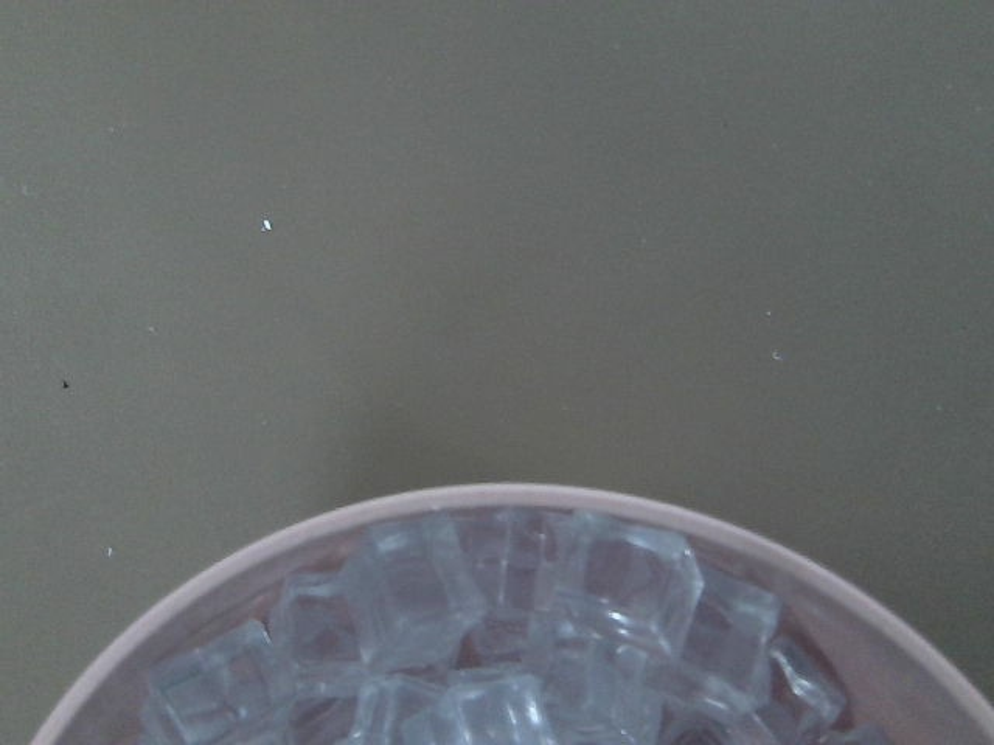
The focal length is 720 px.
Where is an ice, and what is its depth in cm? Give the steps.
Position in the image: (629, 582)
Opposite edges: (559, 560), (696, 601)
Size in the image = √((696 - 559)² + (601 - 560)²) = 143 px
Actual size ≈ 3.0 cm
Depth = focal length · actual size / size in the image = 720 · 3.0 / 143 = 15.1 cm
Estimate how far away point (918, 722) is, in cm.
15.2
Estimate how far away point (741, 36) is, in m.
0.22
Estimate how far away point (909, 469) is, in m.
0.21
